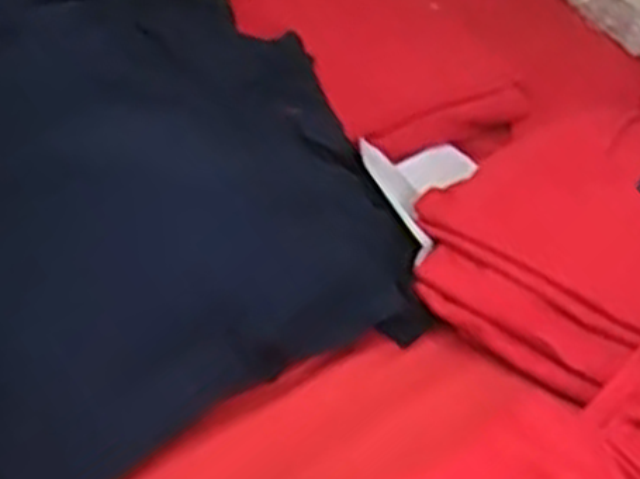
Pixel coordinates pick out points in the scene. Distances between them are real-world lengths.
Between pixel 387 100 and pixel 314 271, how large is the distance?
0.214 meters

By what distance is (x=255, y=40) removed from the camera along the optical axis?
970 millimetres

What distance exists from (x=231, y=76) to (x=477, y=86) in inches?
8.63

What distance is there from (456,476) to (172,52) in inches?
16.42

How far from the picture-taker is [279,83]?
93.6 centimetres

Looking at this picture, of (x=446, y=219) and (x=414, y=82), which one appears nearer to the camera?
(x=446, y=219)

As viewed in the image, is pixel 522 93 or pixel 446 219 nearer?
pixel 446 219

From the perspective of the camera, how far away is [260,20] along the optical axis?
0.994 meters

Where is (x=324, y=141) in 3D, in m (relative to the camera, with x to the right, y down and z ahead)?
(0.003, -0.079, 0.903)

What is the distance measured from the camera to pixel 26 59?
0.819 m

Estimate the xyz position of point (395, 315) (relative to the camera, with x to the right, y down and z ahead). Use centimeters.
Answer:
(5.5, 5.5, 81.3)

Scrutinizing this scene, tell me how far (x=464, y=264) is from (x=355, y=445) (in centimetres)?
16.2

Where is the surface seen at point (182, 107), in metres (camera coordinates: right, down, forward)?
(-0.106, -0.102, 0.858)

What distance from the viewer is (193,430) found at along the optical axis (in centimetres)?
74.2

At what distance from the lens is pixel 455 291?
811mm

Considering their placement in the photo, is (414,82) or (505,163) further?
(414,82)

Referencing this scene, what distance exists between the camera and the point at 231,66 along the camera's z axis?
92.8 centimetres

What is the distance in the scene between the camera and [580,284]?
0.812 m

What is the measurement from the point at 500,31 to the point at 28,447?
1.993 feet

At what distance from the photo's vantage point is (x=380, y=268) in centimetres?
82.8

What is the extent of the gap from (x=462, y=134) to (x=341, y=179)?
147 millimetres
